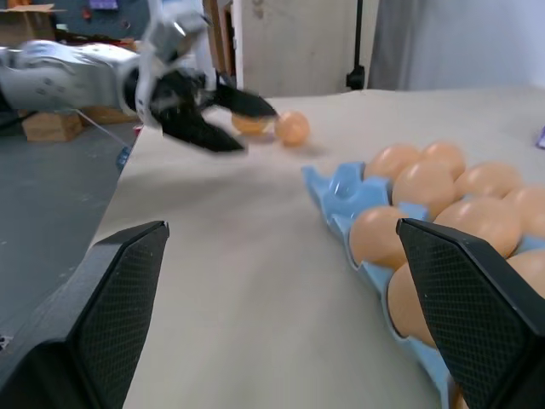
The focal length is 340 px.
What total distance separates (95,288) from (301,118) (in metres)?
0.38

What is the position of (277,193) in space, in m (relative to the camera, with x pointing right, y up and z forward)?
(0.009, 0.010, 0.318)

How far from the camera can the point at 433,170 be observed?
0.23 meters

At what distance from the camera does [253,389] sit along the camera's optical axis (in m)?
0.16

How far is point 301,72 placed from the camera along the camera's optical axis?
1.00 m

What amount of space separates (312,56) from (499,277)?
1.02 metres

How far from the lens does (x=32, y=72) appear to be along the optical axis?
299 mm

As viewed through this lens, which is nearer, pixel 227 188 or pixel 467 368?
pixel 467 368

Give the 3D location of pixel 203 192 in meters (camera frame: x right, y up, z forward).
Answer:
(-0.060, 0.010, 0.318)

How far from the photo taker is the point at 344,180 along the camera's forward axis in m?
0.28

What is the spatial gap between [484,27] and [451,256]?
41.76 inches

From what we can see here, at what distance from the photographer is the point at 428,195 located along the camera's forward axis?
8.83 inches

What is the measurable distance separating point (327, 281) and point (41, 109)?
1.019ft

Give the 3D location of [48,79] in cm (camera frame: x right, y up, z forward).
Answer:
(-20.0, 11.3, 30.2)

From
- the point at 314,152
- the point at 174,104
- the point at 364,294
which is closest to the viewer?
the point at 364,294

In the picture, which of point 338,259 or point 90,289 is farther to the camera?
point 338,259

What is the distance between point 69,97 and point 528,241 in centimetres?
38.0

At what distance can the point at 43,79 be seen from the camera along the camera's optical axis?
0.30 metres

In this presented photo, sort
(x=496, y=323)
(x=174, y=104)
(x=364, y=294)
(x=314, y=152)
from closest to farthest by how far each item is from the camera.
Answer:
(x=496, y=323)
(x=364, y=294)
(x=174, y=104)
(x=314, y=152)

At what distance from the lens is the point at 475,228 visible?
7.19 inches

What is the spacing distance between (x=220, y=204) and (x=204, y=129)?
6.8cm

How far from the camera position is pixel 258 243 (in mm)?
253
